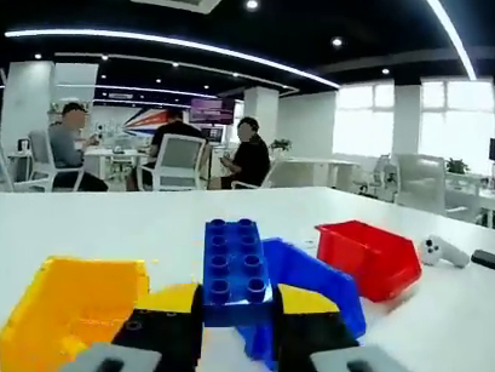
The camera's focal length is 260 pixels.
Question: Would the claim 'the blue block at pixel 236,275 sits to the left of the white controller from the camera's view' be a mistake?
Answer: No.

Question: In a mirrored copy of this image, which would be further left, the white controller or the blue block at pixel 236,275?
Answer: The white controller.

